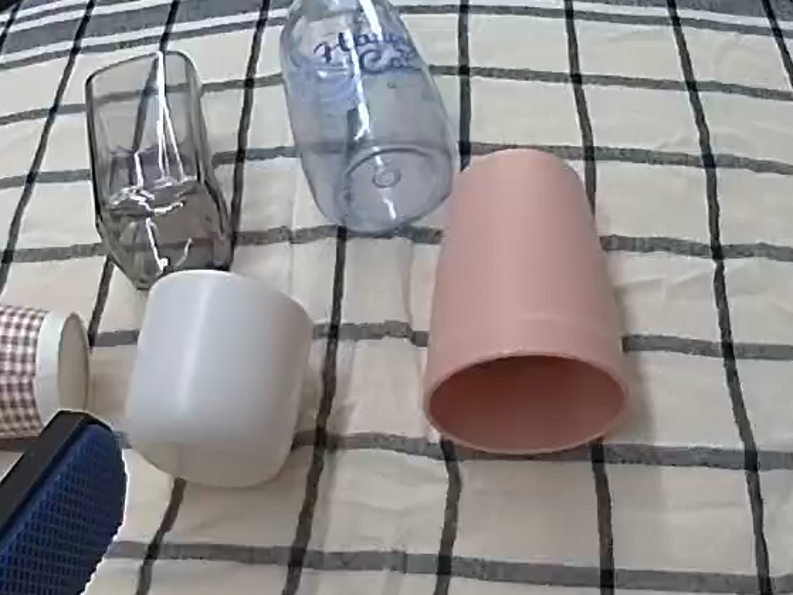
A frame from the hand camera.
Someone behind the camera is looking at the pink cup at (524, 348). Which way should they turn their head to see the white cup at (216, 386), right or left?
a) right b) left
b
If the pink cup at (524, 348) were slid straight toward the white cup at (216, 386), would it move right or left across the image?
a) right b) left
b
